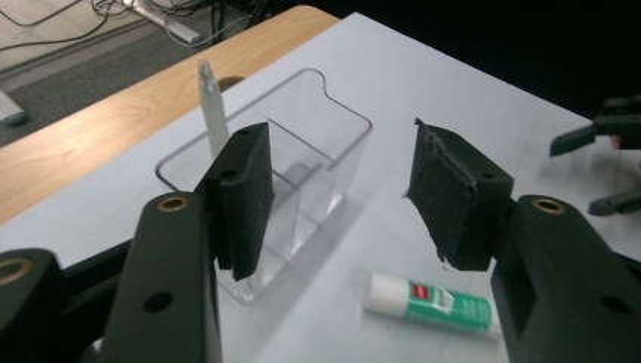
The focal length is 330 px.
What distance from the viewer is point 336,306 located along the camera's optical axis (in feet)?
0.76

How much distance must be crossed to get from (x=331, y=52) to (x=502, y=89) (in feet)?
0.77

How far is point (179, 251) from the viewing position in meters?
0.06

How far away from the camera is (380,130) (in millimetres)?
349

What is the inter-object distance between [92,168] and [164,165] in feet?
0.62

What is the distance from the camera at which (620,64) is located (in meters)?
0.75

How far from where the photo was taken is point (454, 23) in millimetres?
920

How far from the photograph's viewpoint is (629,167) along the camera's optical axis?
1.209ft

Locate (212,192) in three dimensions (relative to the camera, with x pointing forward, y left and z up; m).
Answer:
(0.083, 0.027, -0.003)

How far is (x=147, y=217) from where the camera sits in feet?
0.24

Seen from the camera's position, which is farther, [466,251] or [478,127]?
[478,127]

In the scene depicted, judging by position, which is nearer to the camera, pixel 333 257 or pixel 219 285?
pixel 219 285

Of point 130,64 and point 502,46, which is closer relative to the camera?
point 502,46

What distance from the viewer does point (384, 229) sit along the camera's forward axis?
274 millimetres

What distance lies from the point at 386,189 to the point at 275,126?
131 mm

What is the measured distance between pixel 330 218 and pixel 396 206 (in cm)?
6.2

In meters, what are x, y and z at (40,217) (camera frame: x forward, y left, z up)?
(0.244, 0.211, -0.026)
